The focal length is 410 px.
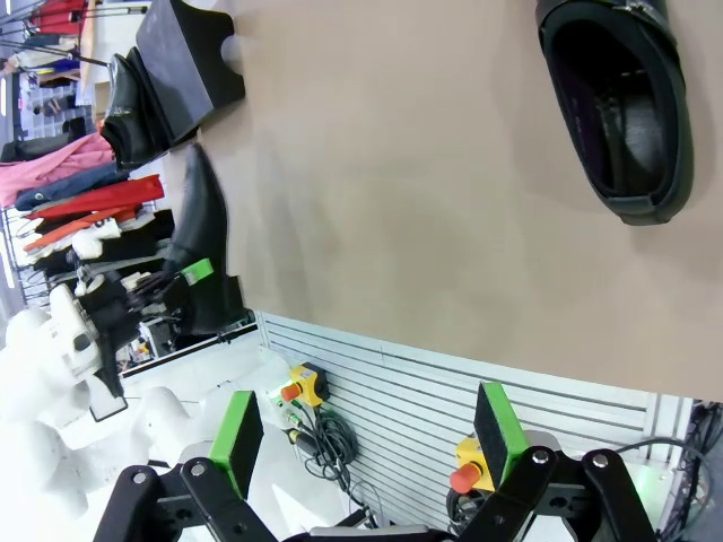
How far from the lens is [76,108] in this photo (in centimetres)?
598.3

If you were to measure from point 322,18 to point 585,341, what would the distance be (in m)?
0.454

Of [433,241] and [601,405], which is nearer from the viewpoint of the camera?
[433,241]

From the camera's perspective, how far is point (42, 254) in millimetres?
1564

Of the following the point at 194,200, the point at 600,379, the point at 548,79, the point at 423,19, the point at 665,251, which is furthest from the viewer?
the point at 194,200

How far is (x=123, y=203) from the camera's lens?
1.803 metres

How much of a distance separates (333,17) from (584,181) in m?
0.336

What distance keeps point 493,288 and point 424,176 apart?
0.129 meters

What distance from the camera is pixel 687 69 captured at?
7.43 inches

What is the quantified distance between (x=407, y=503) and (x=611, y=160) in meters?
0.871

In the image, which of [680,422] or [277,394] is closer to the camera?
[680,422]

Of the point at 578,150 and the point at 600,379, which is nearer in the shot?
the point at 578,150

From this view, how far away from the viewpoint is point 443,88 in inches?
13.67

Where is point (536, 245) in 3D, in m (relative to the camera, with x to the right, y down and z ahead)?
(0.148, -0.028, 0.329)

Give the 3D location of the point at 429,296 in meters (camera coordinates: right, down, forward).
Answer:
(0.073, 0.020, 0.439)

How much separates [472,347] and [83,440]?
3.956 ft

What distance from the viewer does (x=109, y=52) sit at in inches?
97.30

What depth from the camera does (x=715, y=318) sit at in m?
0.222

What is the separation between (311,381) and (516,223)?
0.696m

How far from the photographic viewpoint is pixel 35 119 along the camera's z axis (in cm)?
554.9

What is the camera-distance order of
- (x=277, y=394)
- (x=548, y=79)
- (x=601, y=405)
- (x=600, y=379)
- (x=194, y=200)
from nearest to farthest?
(x=548, y=79), (x=600, y=379), (x=601, y=405), (x=194, y=200), (x=277, y=394)

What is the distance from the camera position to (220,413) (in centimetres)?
92.0

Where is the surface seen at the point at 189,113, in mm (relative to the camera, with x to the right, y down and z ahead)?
(-296, -281, 621)
